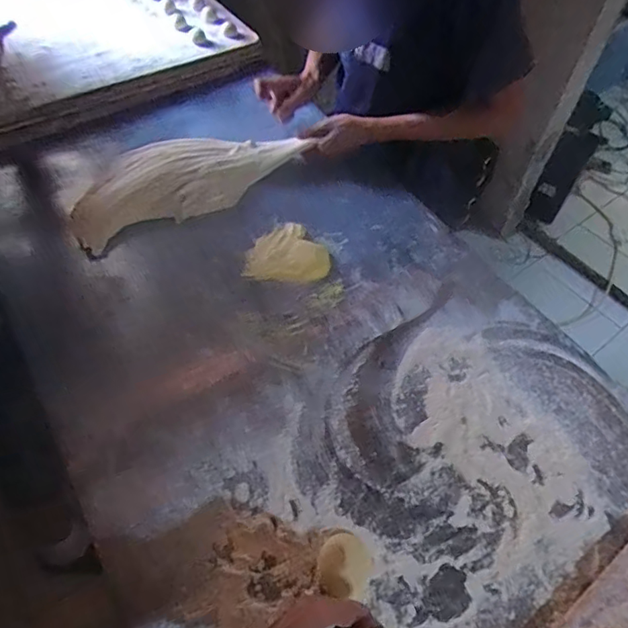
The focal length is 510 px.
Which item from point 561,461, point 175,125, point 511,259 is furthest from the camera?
point 511,259

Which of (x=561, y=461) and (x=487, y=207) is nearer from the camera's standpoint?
(x=561, y=461)

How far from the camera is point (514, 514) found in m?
0.577

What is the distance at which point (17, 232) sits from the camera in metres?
0.862

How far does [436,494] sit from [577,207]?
194.3 cm

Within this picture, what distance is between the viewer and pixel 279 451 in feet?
2.002

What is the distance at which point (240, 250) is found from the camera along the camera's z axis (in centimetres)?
80.1

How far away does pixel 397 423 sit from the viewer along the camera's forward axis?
0.634 metres

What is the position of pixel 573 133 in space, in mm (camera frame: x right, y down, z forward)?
(1045, -728, 2054)

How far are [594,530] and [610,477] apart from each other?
7.0 cm

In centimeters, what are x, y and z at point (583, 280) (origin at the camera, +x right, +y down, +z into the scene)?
(102.5, -12.8, 194.6)

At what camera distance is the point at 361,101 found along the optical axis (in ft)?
2.981

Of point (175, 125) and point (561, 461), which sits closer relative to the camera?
point (561, 461)

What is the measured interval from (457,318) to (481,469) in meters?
0.213

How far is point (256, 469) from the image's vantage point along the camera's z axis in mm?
597

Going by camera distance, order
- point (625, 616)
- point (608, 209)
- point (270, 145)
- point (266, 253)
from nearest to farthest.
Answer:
point (625, 616) < point (266, 253) < point (270, 145) < point (608, 209)

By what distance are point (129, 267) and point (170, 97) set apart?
50.8cm

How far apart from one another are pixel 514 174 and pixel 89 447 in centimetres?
179.7

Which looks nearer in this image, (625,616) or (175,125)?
(625,616)

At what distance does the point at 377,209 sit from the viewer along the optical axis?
0.868 meters

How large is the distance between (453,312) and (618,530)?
0.322 meters

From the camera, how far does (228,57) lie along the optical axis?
1154mm

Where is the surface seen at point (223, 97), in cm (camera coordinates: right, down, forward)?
(-19.9, -47.8, 112.9)
